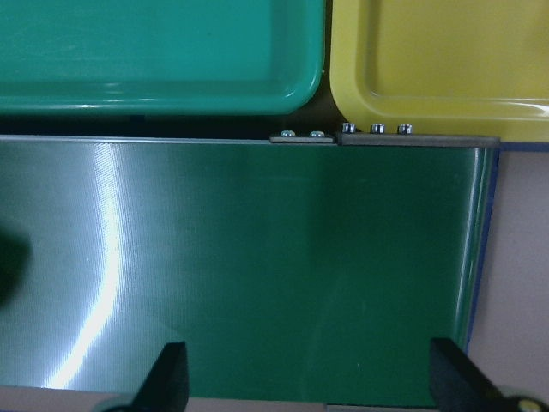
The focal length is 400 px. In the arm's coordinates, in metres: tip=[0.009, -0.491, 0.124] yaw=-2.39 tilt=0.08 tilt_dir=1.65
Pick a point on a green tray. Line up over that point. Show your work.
Green tray: at (101, 56)
Spot straight below the gripper: (303, 292)
Gap right in the picture ≈ -0.129 m
Gap up in the picture ≈ 0.139 m
Picture right, in the arm's axes = (cos(yaw), sin(yaw)) = (cos(-2.39), sin(-2.39)) = (-0.731, -0.683)
Picture up, in the arm's axes = (-sin(yaw), cos(yaw)) = (0.683, -0.731)
Move = gap right × picture right + gap up × picture up = -0.129 × (-0.731, -0.683) + 0.139 × (0.683, -0.731) = (0.189, -0.014) m
New position = tip + move = (0.009, -0.491) + (0.189, -0.014) = (0.198, -0.505) m
Distance to move = √(0.189² + (-0.014)²) = 0.190 m
Lined up before the move (within 0.02 m)? 0.190 ≥ 0.02, so no
